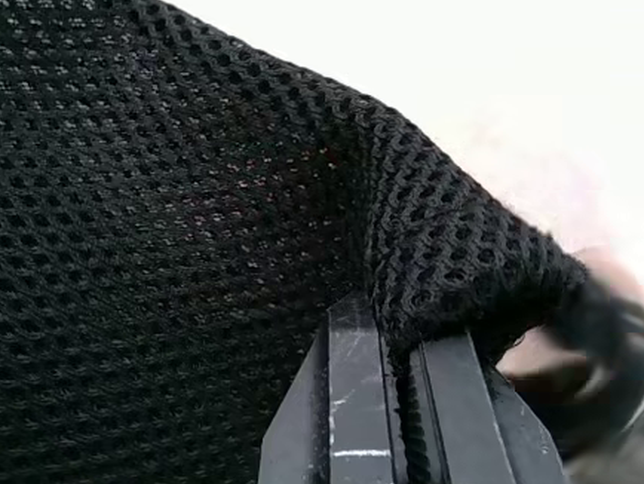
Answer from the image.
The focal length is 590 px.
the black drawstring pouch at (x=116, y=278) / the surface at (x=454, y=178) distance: 2.1in
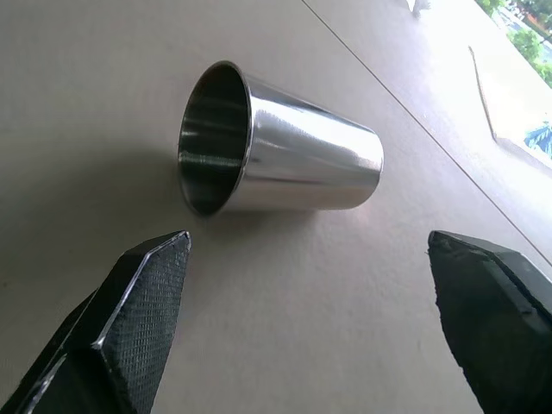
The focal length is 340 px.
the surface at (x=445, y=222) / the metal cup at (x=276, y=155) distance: 6.8in
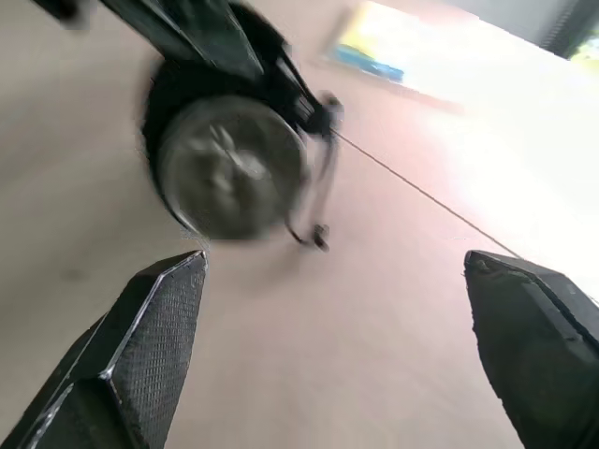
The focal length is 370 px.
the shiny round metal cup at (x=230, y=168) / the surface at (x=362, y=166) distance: 6.5in
